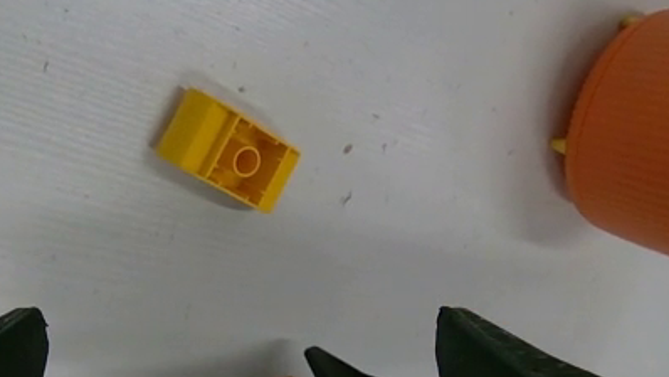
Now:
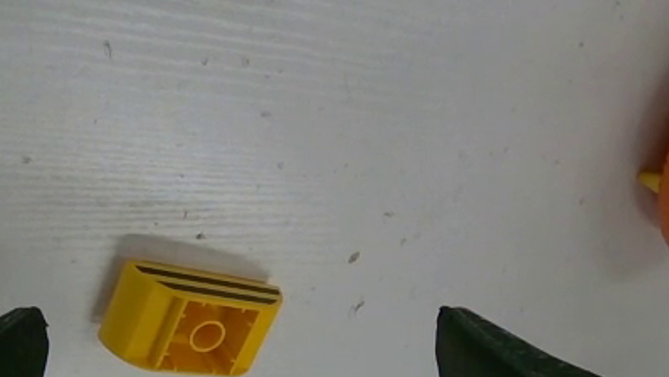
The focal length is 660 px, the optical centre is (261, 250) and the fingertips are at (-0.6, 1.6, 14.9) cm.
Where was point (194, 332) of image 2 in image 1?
[237, 154]
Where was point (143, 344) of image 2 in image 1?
[198, 154]
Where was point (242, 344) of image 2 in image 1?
[271, 178]
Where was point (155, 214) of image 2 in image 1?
[213, 55]
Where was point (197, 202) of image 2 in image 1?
[244, 57]
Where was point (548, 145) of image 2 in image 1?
[488, 91]
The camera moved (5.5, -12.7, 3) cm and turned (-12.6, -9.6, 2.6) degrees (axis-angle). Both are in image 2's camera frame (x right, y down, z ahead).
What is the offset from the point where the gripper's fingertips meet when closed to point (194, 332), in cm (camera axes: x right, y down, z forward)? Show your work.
Same point in image 1: (237, 154)
Lens distortion: small
Corrected for the turn = (237, 154) rotated by (12.6, 9.6, -2.6) degrees = (342, -5)
Disparity in y = -5 - 332 = -337 px
Pixels from centre = -5 - 250 = -255 px
Depth = (focal length × move down - pixels from centre × move ahead) / disparity = (660 × (-12.7) - (-255) × 3) / (-337) = (-8382 - (-765)) / (-337) = -7617 / (-337) = 22.6 cm
Right of the camera = (x - centre x) × depth / focal length = (194 - 261) × 22.6 / 660 = -2.3 cm
Down from the camera = (y - centre y) × depth / focal length = (332 - 250) × 22.6 / 660 = 2.8 cm
From the fingertips = (right, down, depth) - fingertips = (-2.3, 2.8, 22.6) - (-0.6, 1.6, 14.9) = (-1.7, 1.2, 7.7) cm
Would closing now pinch that exact spot? no
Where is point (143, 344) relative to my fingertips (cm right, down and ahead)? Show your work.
Same point in image 1: (198, 154)
Lens distortion: small
Corrected for the turn = (198, 154) rotated by (12.6, 9.6, -2.6) degrees = (301, -1)
Disparity in y = -1 - 344 = -345 px
Pixels from centre = -1 - 250 = -251 px
Depth = (focal length × move down - pixels from centre × move ahead) / disparity = (660 × (-12.7) - (-251) × 3) / (-345) = (-8382 - (-753)) / (-345) = -7629 / (-345) = 22.1 cm
Right of the camera = (x - centre x) × depth / focal length = (143 - 261) × 22.1 / 660 = -4.0 cm
Down from the camera = (y - centre y) × depth / focal length = (344 - 250) × 22.1 / 660 = 3.1 cm
From the fingertips = (right, down, depth) - fingertips = (-4.0, 3.1, 22.1) - (-0.6, 1.6, 14.9) = (-3.4, 1.5, 7.2) cm
Would closing now pinch that exact spot? no
